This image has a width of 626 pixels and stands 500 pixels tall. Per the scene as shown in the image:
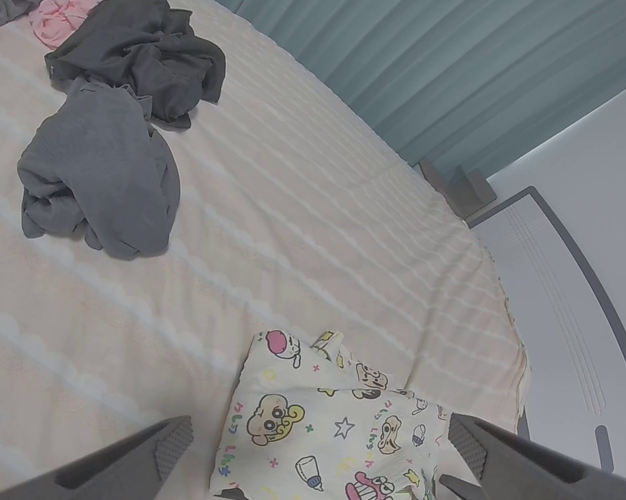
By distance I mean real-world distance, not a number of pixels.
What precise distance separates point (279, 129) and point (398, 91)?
3.598 ft

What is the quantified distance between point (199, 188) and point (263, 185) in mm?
116

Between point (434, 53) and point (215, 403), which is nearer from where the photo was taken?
point (215, 403)

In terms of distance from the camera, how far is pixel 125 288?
21.6 centimetres

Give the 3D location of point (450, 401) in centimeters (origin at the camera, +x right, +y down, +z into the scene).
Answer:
(27.4, 29.3, 45.3)

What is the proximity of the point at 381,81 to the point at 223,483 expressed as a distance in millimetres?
1626

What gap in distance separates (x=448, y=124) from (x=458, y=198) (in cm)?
43.0

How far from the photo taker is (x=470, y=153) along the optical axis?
1515mm

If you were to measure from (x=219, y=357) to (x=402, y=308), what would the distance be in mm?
377

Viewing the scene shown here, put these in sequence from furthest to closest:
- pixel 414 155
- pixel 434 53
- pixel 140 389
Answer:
1. pixel 414 155
2. pixel 434 53
3. pixel 140 389

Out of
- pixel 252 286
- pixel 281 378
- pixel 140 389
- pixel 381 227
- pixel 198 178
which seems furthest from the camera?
pixel 381 227

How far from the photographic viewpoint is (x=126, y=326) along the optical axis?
0.199 meters

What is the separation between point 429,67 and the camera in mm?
1219

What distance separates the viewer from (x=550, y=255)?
37.65 inches

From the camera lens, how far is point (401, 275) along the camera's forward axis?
577mm

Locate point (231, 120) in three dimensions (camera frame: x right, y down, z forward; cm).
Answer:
(-14.8, -23.9, 47.3)

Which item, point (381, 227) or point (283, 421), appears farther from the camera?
point (381, 227)

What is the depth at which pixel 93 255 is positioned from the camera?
0.691ft

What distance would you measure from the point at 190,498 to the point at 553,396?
1079mm

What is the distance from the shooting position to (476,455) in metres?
0.064

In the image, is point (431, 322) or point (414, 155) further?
point (414, 155)

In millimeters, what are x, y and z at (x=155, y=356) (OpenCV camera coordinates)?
(-135, 87, 202)

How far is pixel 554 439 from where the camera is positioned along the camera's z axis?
0.555 m
